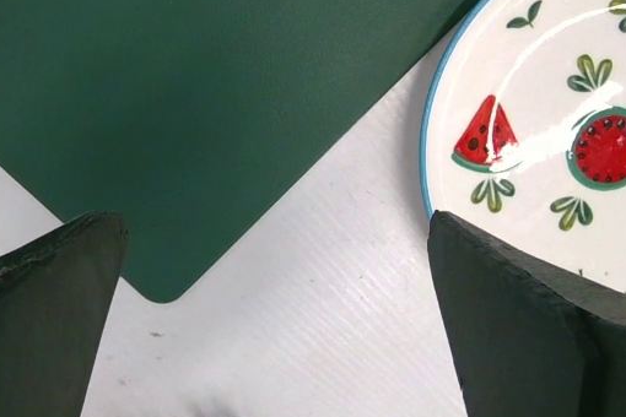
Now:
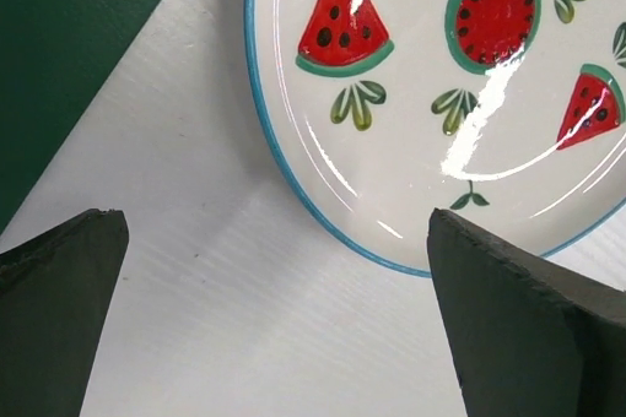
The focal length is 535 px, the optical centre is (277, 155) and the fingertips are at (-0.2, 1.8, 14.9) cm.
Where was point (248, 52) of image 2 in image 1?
[420, 144]
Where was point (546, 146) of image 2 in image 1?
out of view
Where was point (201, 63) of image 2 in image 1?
[390, 148]
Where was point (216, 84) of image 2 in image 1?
[396, 162]
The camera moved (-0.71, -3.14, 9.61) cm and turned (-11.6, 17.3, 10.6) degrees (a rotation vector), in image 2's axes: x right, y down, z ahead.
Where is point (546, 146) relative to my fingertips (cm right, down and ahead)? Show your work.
Same point in image 1: out of view, so can't triangulate
Estimated depth ≈ 22.2 cm
Right of the camera = (x - centre x) · depth / focal length = (546 - 277) · 22.2 / 535 = 11.2 cm
Down from the camera = (y - centre y) · depth / focal length = (146 - 155) · 22.2 / 535 = -0.4 cm
Offset = (right, down, depth) - fingertips = (11.2, -0.4, 22.2) - (-0.2, 1.8, 14.9) = (11.4, -2.2, 7.3) cm
Would the fingertips close on that exact spot? no
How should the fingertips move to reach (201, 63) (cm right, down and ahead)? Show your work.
Same point in image 1: (390, 148)
Lens distortion: small
Corrected for the turn = (390, 148) rotated by (11.6, -17.3, -10.6) degrees = (214, 33)
Parallax in y = 33 - 63 = -30 px
Pixels from centre = 33 - 155 = -122 px
Depth = (focal length · move down - pixels from centre · move ahead) / parallax = (535 · (-3.14) - (-122) · 9.61) / (-30) = (-1679.9 - (-1172.42)) / (-30) = -507.48 / (-30) = 16.9 cm
Right of the camera = (x - centre x) · depth / focal length = (201 - 277) · 16.9 / 535 = -2.4 cm
Down from the camera = (y - centre y) · depth / focal length = (63 - 155) · 16.9 / 535 = -2.9 cm
Offset = (right, down, depth) - fingertips = (-2.4, -2.9, 16.9) - (-0.2, 1.8, 14.9) = (-2.2, -4.7, 2.0) cm
Would the fingertips close on that exact spot? no
